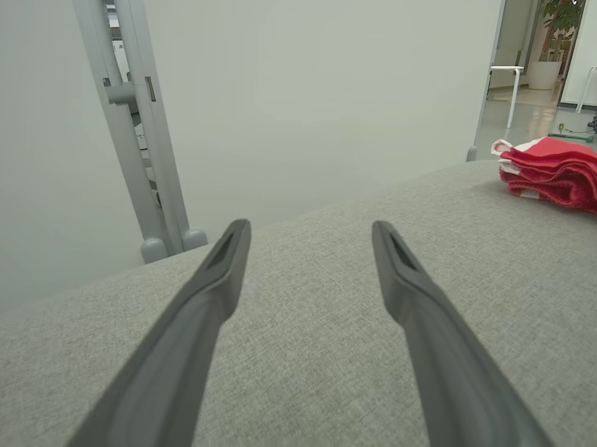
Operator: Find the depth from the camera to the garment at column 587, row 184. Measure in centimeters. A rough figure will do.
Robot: About 27 centimeters from the camera.
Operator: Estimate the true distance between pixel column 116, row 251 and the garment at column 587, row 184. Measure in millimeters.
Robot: Roughly 629 millimeters in a straight line.
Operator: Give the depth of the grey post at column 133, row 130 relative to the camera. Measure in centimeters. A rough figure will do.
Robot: 46 centimeters, roughly.
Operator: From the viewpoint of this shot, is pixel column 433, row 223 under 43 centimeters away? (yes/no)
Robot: yes
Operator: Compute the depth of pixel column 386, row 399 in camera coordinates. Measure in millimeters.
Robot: I'd say 136 millimeters.
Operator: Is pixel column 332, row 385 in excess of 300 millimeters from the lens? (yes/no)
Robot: no
